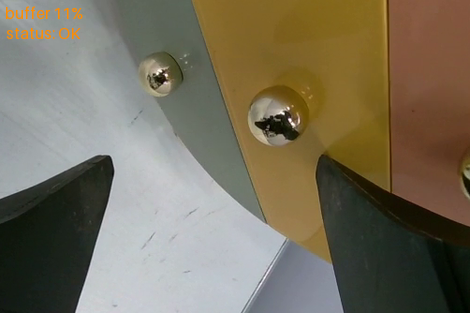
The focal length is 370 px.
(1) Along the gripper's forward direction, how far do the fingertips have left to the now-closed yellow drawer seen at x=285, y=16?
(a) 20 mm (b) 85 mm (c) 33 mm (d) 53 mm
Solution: a
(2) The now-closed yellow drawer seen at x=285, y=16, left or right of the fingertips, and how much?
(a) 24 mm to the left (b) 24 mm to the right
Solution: b
